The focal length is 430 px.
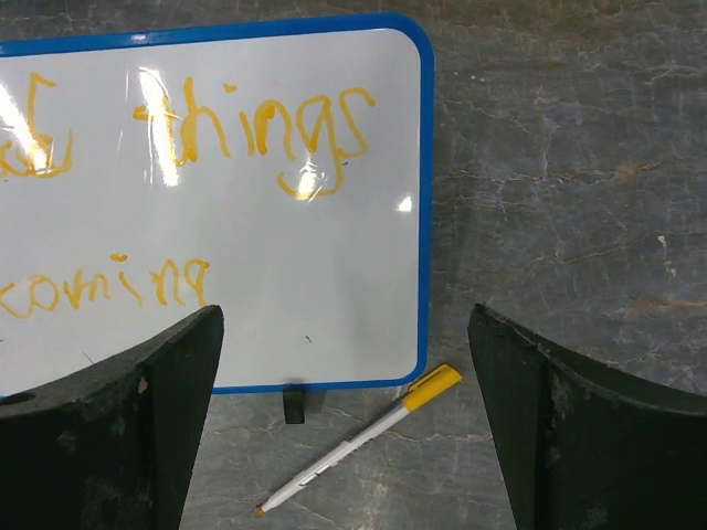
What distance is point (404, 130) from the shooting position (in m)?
0.20

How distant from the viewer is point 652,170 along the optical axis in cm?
31.9

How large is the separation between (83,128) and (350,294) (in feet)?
0.51

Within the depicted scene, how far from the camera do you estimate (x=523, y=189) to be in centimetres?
31.9

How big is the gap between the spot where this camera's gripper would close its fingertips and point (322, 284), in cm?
9.4

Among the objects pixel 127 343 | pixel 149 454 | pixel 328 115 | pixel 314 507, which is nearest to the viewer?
pixel 149 454

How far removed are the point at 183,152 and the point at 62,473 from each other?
0.547ft

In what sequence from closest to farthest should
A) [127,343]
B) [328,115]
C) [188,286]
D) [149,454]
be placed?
[149,454], [328,115], [188,286], [127,343]

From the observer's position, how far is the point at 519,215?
12.51 inches

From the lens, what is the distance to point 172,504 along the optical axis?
0.11m

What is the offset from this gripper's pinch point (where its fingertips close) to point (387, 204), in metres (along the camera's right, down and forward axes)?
(0.020, -0.049, 0.069)

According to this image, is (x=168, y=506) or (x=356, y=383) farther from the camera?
(x=356, y=383)

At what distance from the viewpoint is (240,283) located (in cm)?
24.2

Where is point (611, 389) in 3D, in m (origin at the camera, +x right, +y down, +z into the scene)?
(0.048, 0.023, 0.079)

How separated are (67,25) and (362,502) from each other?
1.401 ft

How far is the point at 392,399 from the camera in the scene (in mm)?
307

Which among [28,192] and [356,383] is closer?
[28,192]

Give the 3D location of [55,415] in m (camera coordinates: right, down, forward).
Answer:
(-0.046, 0.023, 0.066)

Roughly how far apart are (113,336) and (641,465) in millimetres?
273

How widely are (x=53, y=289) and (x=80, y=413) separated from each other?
21.4cm

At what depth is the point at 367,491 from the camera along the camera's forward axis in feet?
0.99

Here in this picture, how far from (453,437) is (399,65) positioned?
0.24 metres

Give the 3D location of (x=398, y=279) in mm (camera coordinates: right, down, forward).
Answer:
(26, 8, 241)

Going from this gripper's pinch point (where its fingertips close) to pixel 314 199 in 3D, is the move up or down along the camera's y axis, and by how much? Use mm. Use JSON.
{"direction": "up", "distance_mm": 51}

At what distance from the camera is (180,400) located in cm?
11.3

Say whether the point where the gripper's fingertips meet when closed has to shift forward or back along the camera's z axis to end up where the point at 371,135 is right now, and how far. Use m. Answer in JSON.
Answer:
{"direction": "forward", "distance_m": 0.052}

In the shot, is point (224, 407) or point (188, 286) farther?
point (224, 407)
